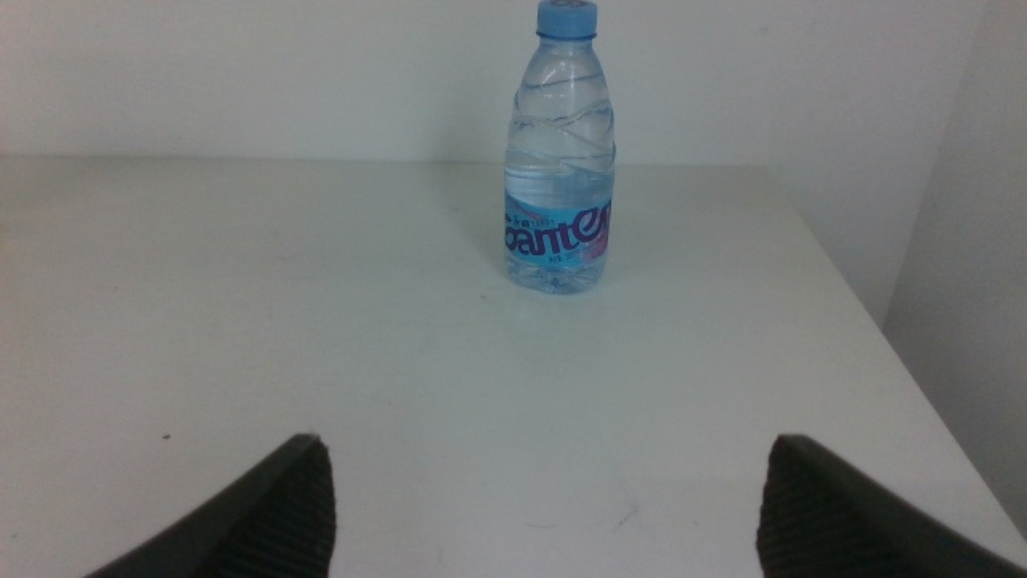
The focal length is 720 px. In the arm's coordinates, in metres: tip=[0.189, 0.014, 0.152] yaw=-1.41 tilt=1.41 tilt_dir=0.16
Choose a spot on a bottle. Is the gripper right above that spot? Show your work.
Bottle: at (562, 151)
Where the gripper would land: below the picture
Offset right in the picture ≈ 0.019 m
Offset up in the picture ≈ 0.306 m
Picture right, in the arm's axes = (cos(yaw), sin(yaw)) = (cos(-1.41), sin(-1.41)) = (0.160, -0.987)
Picture up, in the arm's axes = (-sin(yaw), cos(yaw)) = (0.987, 0.160)
Move = offset right * picture right + offset up * picture up = 0.019 * (0.160, -0.987) + 0.306 * (0.987, 0.160) = (0.305, 0.030) m
Goal = tip + move = (0.189, 0.014) + (0.305, 0.030) = (0.494, 0.044) m
Distance to move = sqrt(0.305^2 + 0.030^2) = 0.306 m
Lined up (within 0.02 m)? 0.306 >= 0.02, so no
